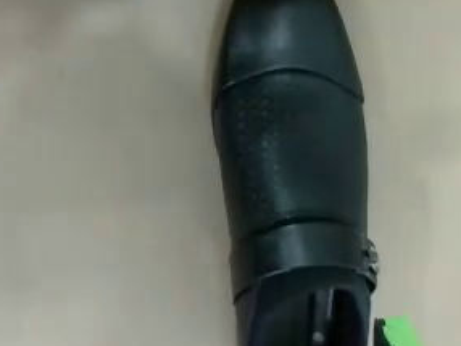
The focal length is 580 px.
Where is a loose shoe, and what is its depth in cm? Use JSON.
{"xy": [290, 163], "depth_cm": 28.9}
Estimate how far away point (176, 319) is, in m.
0.372
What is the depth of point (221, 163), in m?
0.310
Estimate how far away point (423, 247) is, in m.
0.375
